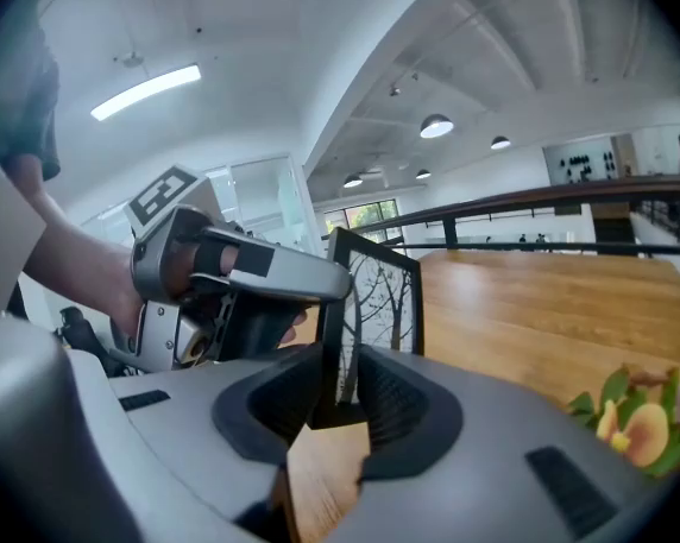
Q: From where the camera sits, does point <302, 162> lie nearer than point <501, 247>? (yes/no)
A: no
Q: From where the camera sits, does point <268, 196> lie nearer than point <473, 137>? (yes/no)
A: yes
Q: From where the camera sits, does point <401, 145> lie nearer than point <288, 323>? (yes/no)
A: no
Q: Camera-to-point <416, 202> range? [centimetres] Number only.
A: 602
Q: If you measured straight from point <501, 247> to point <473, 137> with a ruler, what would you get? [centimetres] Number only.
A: 541
